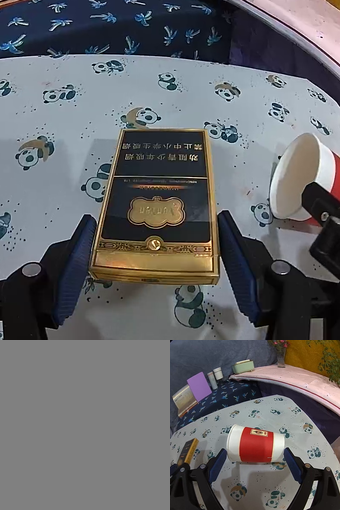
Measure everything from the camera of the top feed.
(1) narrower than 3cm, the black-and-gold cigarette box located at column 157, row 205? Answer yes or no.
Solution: No
